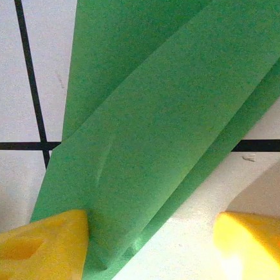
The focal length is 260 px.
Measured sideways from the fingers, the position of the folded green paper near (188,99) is 1 centimeter to the right.
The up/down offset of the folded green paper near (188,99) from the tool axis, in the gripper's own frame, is 5 centimeters up.
